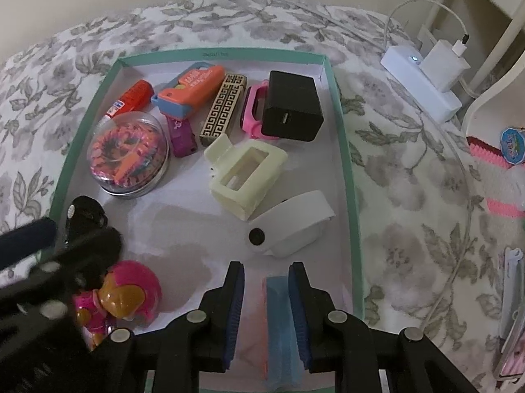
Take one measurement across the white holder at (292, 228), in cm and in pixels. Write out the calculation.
Physical span ≈ 5.2 cm
Edge pixels: (252, 248), (329, 203)
Apparent span = √((329 - 252)² + (248 - 203)²) = 89 px
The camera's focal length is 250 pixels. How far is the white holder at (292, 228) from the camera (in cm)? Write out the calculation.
Distance = focal length × physical span / apparent span = 250 × 5.2 / 89 = 14.6 cm
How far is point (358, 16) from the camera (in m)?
0.324
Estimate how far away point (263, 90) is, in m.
0.207
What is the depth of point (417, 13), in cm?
33.0
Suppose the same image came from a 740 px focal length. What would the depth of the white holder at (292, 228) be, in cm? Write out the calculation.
Distance = focal length × physical span / apparent span = 740 × 5.2 / 89 = 43.2 cm
